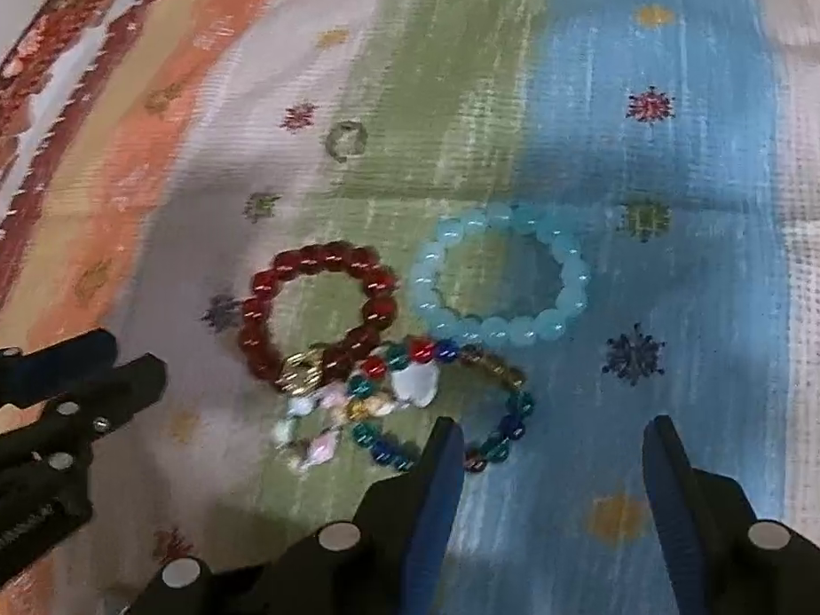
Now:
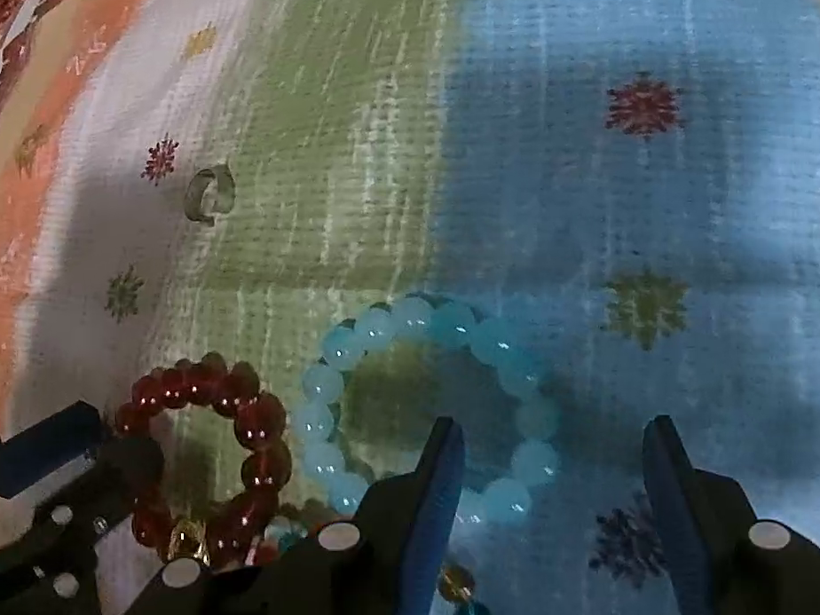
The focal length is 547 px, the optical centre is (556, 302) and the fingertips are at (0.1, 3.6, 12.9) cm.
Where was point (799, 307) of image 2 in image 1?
[742, 224]
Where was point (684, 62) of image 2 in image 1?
[678, 82]
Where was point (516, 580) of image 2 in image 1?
[552, 379]
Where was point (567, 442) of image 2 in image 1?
[592, 291]
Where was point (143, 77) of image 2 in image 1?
[278, 57]
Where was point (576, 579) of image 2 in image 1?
[593, 380]
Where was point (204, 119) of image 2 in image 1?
[340, 91]
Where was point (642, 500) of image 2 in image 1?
[638, 327]
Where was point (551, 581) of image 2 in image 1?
[576, 380]
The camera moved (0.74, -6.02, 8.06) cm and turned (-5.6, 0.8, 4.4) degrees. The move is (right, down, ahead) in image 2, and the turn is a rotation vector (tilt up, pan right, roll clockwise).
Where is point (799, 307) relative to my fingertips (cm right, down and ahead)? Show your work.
In image 1: (742, 224)
Lens distortion: large, but it mostly cancels out here
Corrected for the turn = (742, 224) rotated by (5.6, -0.8, -4.4) degrees = (728, 155)
Disparity in y = 155 - 307 = -152 px
Pixels from centre = 155 - 302 = -147 px
Depth = (focal length * move down - pixels from centre * move ahead) / disparity = (547 * (-6.02) - (-147) * 8.06) / (-152) = (-3292.94 - (-1184.82)) / (-152) = -2108.12 / (-152) = 13.9 cm
Right of the camera: about 6.6 cm
Down from the camera: about 0.1 cm
From the fingertips = (right, down, depth) - fingertips = (6.6, 0.1, 13.9) - (0.1, 3.6, 12.9) = (6.5, -3.5, 1.0) cm
If I closed now, would that point be between the fingertips? no
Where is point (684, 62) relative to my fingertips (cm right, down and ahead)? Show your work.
In image 1: (678, 82)
Lens distortion: too large to triangulate
Depth by eye: about 15.2 cm
Right of the camera: about 3.9 cm
Down from the camera: about -7.3 cm
From the fingertips = (right, down, depth) - fingertips = (3.9, -7.3, 15.2) - (0.1, 3.6, 12.9) = (3.8, -10.9, 2.3) cm
If I closed now, would that point be between the fingertips? no
